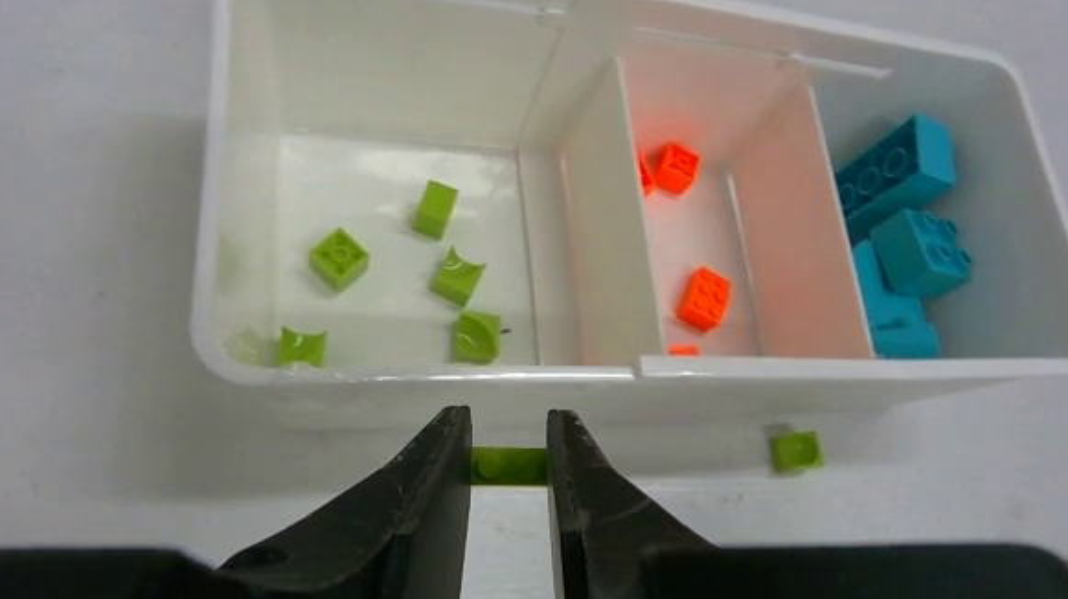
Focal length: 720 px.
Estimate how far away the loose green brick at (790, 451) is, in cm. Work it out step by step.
Physical span ≈ 2.2 cm
Opposite edges: (770, 456), (820, 446)
Span in pixels = sqrt((820 - 770)^2 + (456 - 446)^2) = 51 px
Distance = focal length * physical span / span in pixels = 720 * 2.2 / 51 = 31.1 cm
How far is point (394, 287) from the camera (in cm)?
28.5
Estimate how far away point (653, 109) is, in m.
0.305
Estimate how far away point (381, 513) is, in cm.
8.9
